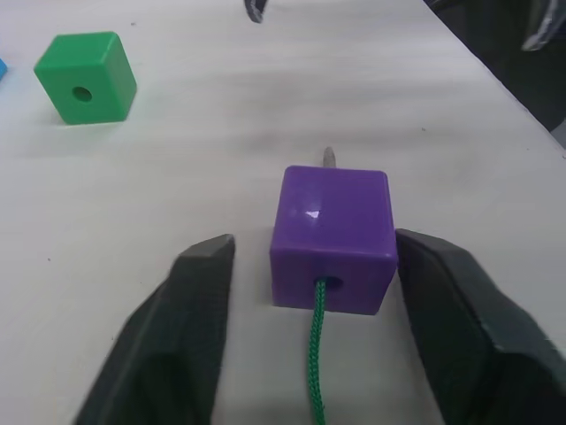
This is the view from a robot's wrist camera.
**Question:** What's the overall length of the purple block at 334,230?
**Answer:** The length of the purple block at 334,230 is about 3.8 centimeters.

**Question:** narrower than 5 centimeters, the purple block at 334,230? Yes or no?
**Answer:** Yes

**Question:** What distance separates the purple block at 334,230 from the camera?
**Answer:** The depth of the purple block at 334,230 is 8.0 centimeters.

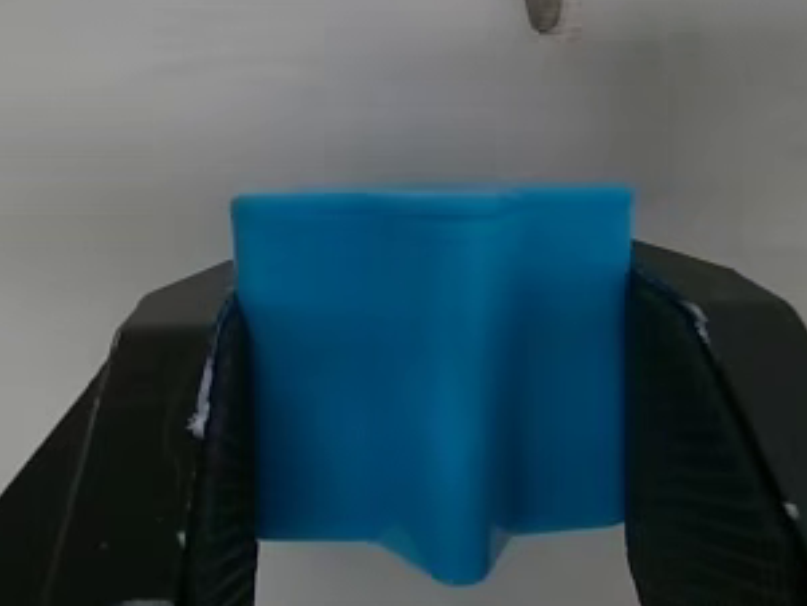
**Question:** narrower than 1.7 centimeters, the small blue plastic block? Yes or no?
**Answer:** No

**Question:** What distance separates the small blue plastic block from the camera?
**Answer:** The depth of the small blue plastic block is 8.0 centimeters.

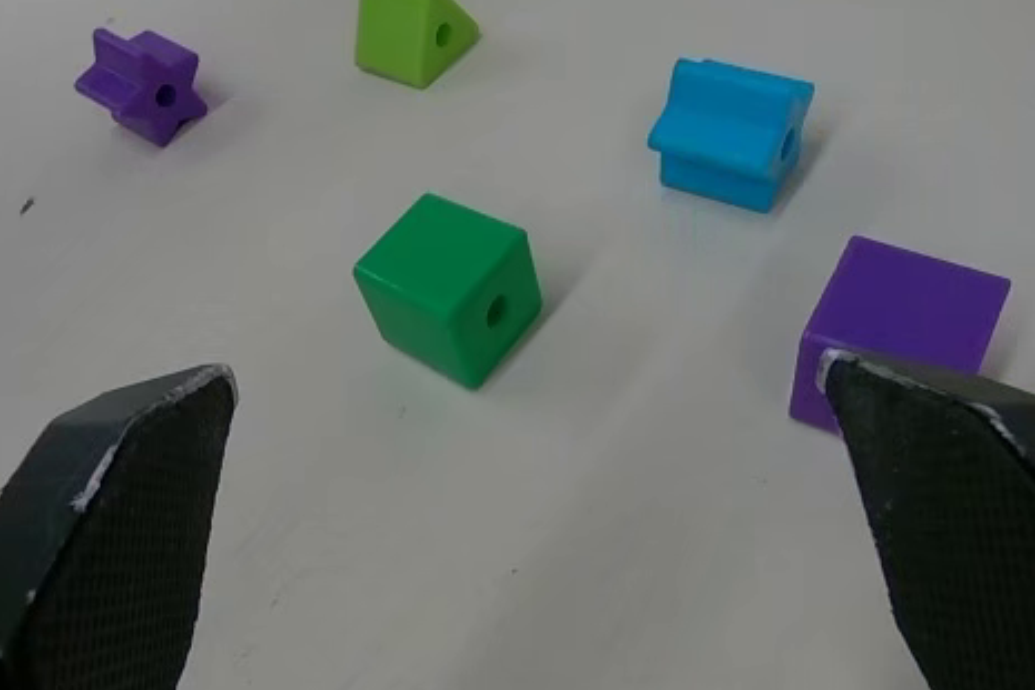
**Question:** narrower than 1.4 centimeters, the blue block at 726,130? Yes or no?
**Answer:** No

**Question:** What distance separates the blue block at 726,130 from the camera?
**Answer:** The depth of the blue block at 726,130 is 20.6 centimeters.

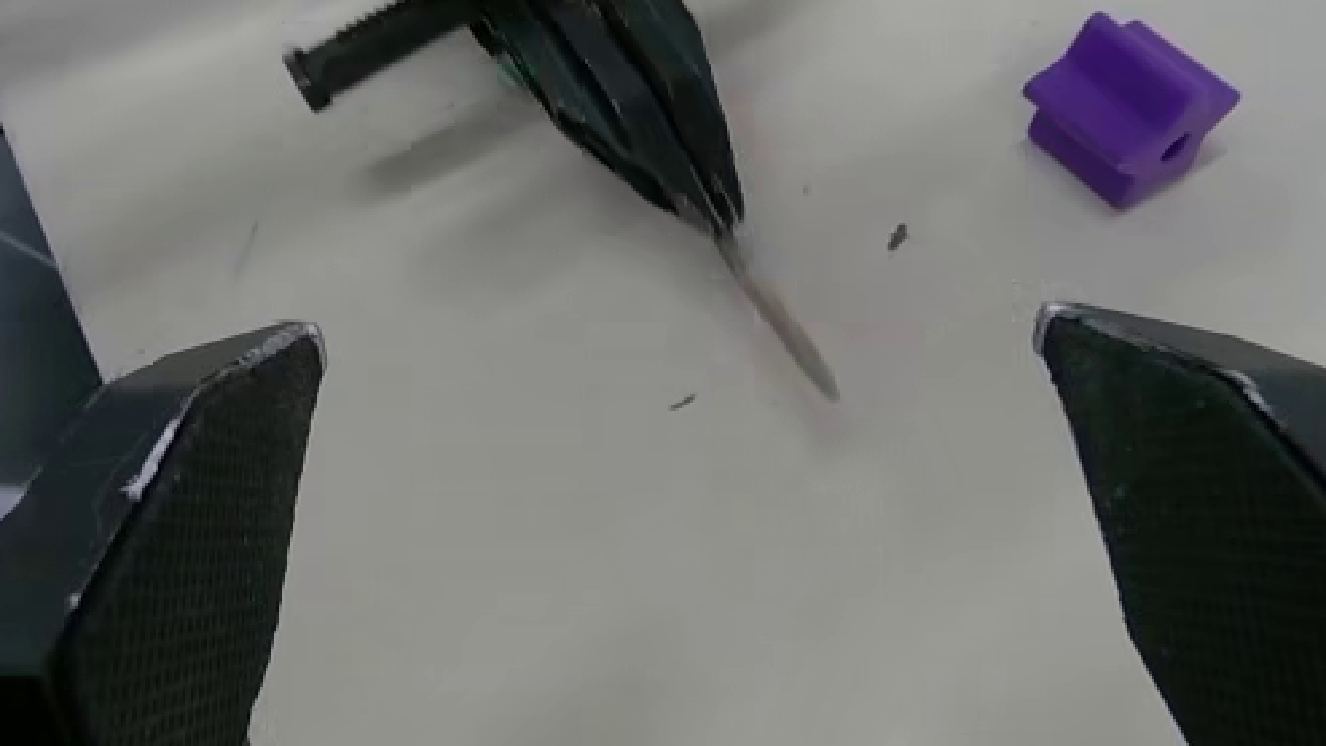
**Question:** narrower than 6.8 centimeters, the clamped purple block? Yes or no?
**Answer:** Yes

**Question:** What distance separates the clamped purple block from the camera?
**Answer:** The depth of the clamped purple block is 22.0 centimeters.

